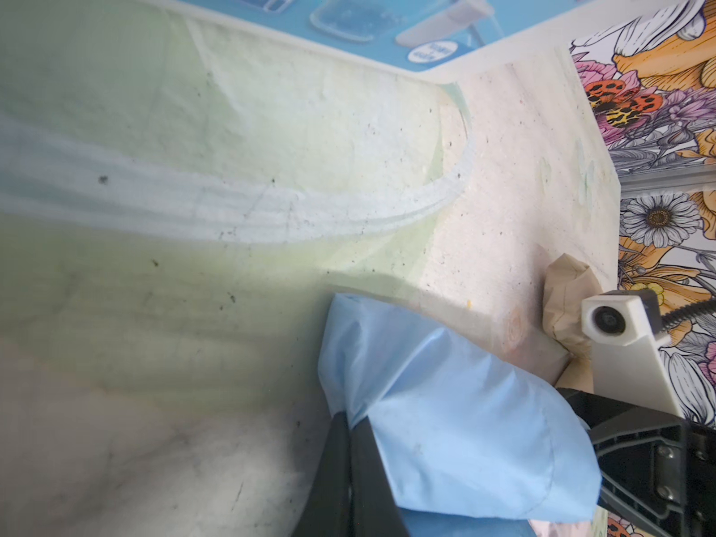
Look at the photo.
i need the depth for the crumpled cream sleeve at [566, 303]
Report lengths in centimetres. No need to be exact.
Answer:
27 cm
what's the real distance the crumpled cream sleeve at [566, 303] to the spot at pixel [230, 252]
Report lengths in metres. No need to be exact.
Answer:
0.29 m
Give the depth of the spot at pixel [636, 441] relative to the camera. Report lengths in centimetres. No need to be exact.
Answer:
19 cm
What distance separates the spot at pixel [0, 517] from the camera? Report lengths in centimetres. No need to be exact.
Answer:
6 cm
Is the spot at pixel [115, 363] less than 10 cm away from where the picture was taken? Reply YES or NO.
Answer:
YES
